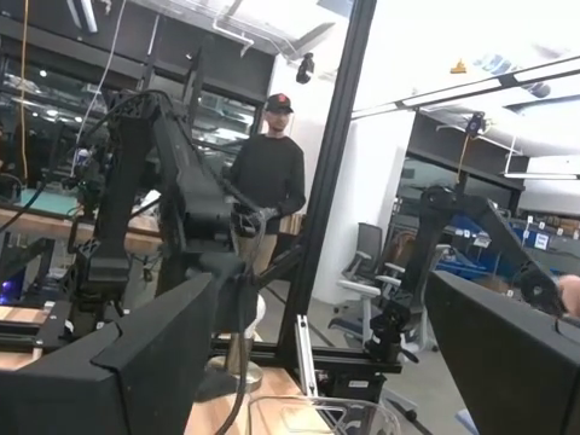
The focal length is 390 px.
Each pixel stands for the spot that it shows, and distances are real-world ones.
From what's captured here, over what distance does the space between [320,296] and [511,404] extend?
4566 millimetres

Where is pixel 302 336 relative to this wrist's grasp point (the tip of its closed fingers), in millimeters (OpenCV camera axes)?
(13, 202, 617)

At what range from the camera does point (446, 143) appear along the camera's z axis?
501.2 centimetres

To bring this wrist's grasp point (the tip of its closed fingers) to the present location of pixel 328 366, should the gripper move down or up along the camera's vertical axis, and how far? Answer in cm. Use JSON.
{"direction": "down", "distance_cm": 28.3}

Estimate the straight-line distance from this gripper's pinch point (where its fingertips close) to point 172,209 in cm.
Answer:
35.6

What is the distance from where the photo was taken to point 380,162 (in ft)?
15.172

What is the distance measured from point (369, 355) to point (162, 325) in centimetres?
87.2

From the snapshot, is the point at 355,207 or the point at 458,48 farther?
the point at 355,207

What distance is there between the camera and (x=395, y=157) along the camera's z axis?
15.226ft

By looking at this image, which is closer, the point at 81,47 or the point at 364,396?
the point at 364,396

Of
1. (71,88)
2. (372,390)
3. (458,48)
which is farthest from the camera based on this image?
(71,88)

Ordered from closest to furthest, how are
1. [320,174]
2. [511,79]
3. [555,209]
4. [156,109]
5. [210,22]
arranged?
[156,109] < [320,174] < [511,79] < [210,22] < [555,209]

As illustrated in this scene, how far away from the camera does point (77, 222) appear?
1.706 metres

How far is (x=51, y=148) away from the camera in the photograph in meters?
3.765

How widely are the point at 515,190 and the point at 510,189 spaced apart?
0.221 ft

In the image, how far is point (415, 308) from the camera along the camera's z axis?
0.833m

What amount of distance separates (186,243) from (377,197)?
4.396 m

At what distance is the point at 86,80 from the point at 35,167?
3.227ft

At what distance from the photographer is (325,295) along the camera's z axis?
453.8 centimetres

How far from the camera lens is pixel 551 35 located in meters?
2.999

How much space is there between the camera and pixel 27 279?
8.322ft

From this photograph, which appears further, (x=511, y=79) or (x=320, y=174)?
(x=511, y=79)

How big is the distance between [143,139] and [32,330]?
366 mm

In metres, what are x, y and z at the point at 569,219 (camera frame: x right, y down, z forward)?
(3.421, 0.024, 4.723)

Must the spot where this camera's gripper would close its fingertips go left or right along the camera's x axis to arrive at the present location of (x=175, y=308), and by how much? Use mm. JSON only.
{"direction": "left", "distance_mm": 34}

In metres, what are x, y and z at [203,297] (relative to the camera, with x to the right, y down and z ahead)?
(-0.020, 0.019, 0.092)

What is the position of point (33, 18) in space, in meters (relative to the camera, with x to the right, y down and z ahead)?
(-2.441, -1.889, 3.706)
